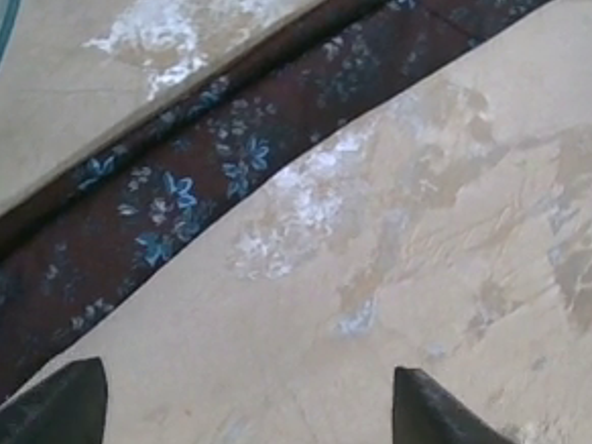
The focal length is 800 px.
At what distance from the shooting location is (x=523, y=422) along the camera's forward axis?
0.381 metres

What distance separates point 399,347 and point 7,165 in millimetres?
173

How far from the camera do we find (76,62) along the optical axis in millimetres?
234

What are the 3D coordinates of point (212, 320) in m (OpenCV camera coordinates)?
(-0.029, 0.035, 0.278)

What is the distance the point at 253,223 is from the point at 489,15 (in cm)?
12.0

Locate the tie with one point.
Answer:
(239, 159)

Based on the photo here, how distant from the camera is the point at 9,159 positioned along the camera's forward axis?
230 millimetres

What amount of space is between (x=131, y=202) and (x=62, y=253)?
26 mm

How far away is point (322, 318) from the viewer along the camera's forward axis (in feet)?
0.993

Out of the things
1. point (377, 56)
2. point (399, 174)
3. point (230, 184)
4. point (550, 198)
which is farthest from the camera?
point (550, 198)

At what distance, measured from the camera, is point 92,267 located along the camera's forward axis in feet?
0.779

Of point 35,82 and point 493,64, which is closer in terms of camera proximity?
point 35,82

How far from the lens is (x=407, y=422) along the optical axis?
0.408ft

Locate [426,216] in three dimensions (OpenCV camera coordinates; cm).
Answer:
(5.2, -0.2, 31.8)

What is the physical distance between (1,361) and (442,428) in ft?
0.518

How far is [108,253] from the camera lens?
240 mm

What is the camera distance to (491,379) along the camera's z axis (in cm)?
36.2

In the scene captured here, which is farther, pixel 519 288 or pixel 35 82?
pixel 519 288
